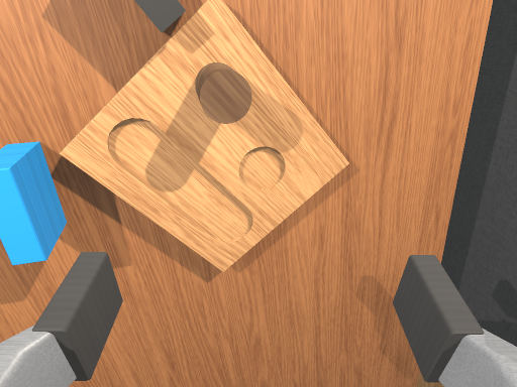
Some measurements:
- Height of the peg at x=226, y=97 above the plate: 4.8 centimetres
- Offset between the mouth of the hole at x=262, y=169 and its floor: 0.5 centimetres
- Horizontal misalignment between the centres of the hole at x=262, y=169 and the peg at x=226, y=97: 8.1 centimetres
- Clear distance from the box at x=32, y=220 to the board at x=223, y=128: 1.8 centimetres
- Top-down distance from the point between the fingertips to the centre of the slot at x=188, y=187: 5.1 centimetres
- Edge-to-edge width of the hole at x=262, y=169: 4.2 centimetres
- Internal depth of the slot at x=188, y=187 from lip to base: 0.5 centimetres
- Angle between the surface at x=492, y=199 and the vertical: 0 deg
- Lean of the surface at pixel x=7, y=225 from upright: 90 deg
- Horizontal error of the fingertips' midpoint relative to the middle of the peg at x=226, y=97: 3.8 centimetres
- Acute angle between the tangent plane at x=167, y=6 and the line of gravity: 90 deg
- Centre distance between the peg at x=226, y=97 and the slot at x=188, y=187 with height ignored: 8.9 centimetres
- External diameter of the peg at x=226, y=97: 3.4 centimetres
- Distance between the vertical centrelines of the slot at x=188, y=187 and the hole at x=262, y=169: 6.7 centimetres
